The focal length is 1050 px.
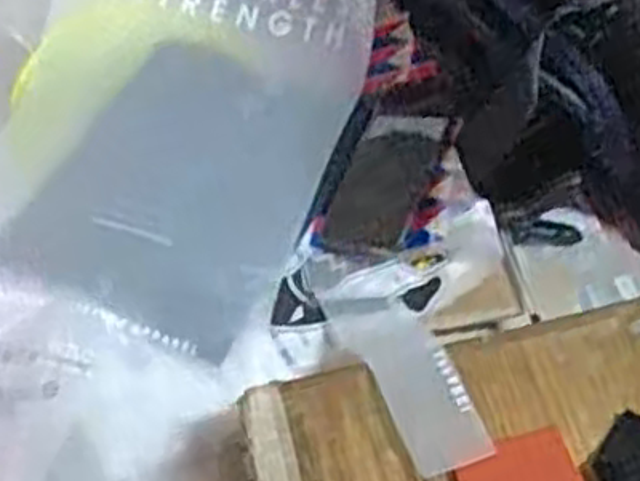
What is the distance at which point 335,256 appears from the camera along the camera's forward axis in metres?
0.893

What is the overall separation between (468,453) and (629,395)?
0.396ft

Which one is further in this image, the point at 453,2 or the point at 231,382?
the point at 453,2

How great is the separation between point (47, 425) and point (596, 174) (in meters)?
0.481

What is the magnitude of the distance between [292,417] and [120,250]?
25.9 cm

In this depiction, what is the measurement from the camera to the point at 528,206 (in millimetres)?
852

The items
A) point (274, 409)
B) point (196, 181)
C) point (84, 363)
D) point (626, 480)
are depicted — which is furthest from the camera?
point (196, 181)

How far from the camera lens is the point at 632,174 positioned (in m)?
0.872

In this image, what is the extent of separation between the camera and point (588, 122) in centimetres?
80.9

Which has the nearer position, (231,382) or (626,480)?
(626,480)

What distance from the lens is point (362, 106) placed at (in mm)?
947

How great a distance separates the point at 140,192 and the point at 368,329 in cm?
24.0

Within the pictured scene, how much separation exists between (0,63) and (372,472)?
1.883 feet

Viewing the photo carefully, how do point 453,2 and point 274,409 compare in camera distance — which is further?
point 453,2

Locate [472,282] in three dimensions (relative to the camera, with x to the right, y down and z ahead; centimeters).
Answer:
(12.2, 3.3, 83.5)

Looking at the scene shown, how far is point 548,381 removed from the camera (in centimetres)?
72.1

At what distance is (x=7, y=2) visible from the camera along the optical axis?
0.991 metres

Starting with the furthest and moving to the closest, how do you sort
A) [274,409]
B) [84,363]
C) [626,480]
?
[84,363], [274,409], [626,480]

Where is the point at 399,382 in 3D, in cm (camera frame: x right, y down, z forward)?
(5.7, 10.1, 75.2)

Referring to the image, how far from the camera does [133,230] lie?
2.930ft

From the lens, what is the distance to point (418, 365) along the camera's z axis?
0.762 meters

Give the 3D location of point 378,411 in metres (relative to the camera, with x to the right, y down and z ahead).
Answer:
(0.040, 0.115, 0.715)

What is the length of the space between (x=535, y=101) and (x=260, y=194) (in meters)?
0.256
